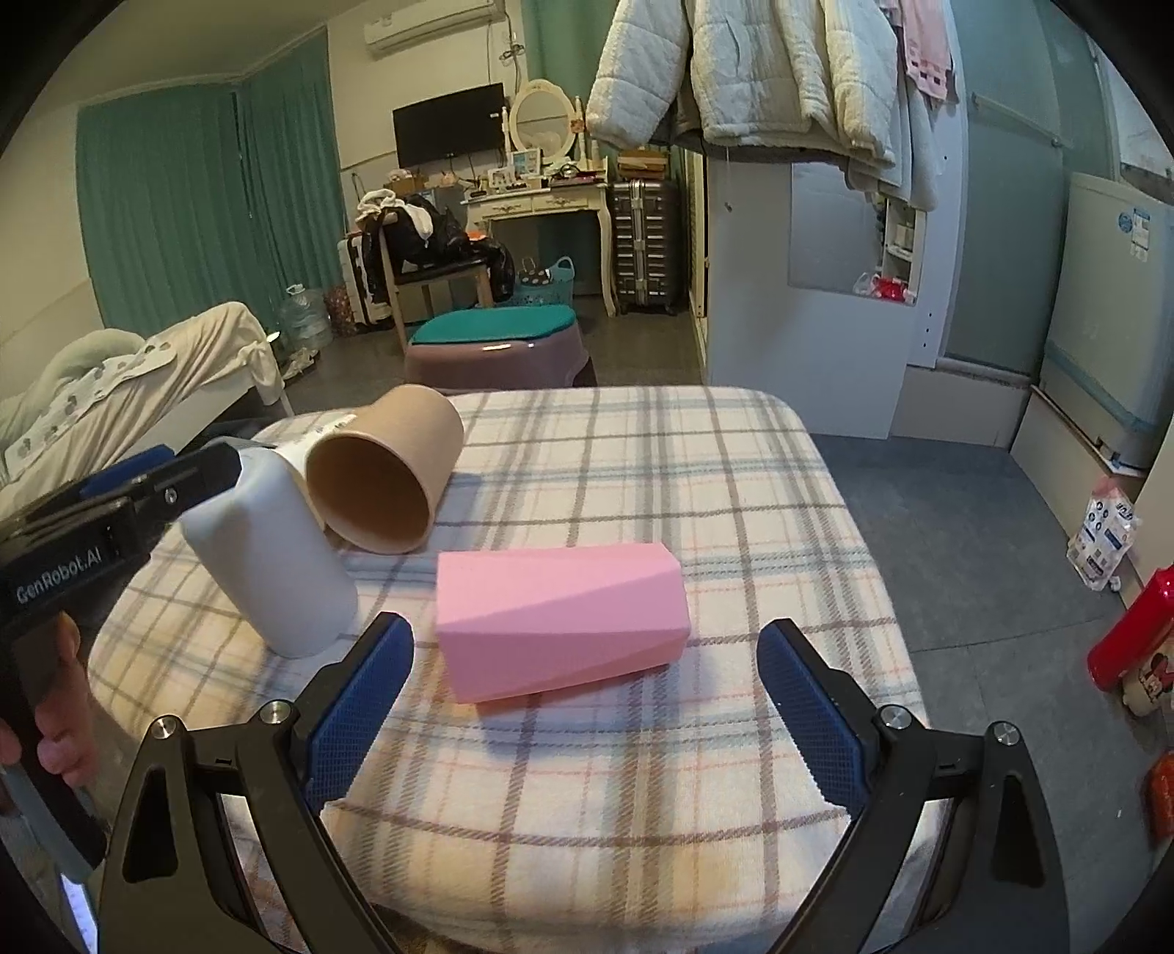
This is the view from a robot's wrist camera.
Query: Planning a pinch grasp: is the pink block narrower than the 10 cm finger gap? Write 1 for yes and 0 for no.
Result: 1
